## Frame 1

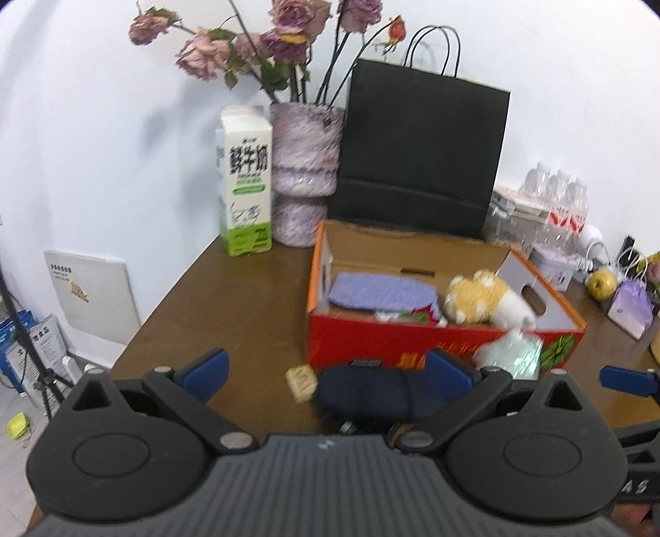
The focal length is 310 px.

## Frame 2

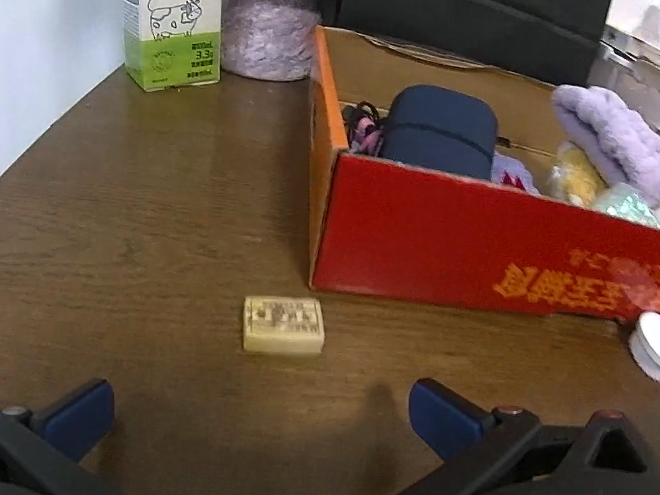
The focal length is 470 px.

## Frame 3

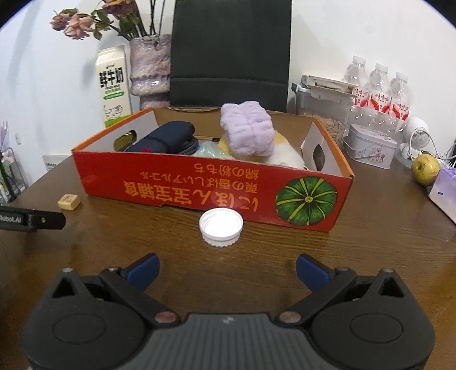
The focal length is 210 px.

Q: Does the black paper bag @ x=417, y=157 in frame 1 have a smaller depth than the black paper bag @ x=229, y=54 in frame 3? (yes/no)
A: no
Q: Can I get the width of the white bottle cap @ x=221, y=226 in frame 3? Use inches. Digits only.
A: 1.6
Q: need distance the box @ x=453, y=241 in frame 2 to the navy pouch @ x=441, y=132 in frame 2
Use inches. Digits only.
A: 3.9
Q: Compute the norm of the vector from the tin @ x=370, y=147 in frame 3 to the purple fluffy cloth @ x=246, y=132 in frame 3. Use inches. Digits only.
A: 11.4
